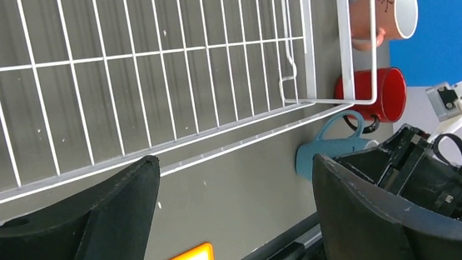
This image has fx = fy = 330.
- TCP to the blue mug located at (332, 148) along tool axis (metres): 0.183
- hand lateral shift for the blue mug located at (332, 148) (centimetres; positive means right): 13.8
